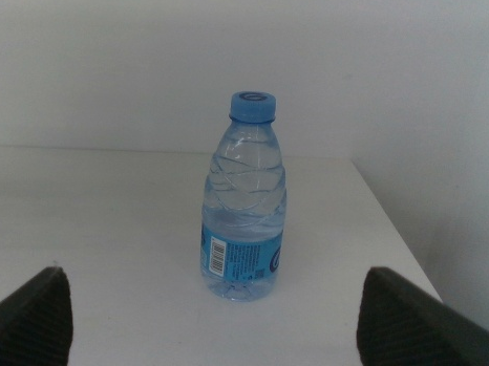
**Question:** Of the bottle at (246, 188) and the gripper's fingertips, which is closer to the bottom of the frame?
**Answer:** the gripper's fingertips

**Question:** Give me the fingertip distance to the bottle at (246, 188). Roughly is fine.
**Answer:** 23 cm

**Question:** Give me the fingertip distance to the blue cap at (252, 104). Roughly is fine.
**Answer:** 23 cm

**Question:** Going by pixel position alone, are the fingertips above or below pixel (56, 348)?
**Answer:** above

